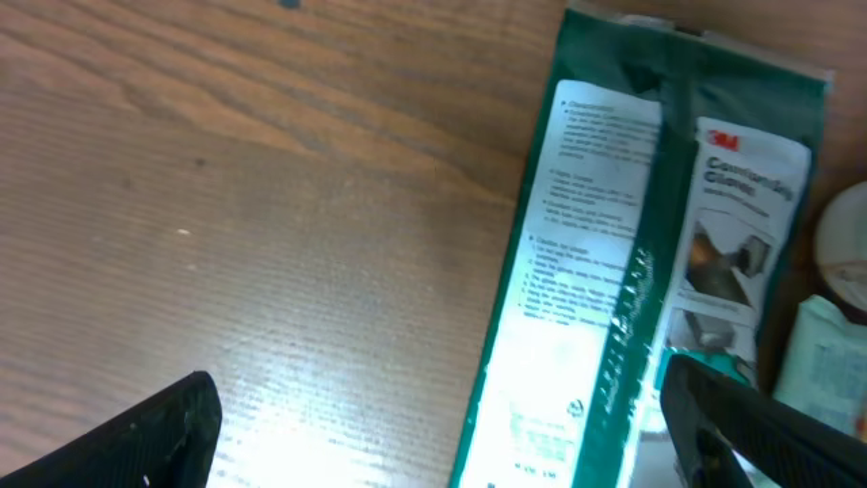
### wrist view, how much up or down to line the jaws with the green-and-white package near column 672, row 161?
20 mm up

### Along the gripper's pointing direction, would the green-and-white package lie beyond a 70 mm advance? True or false?
true

### How far should the hand move laterally to line up with the green-and-white package?
113 mm right

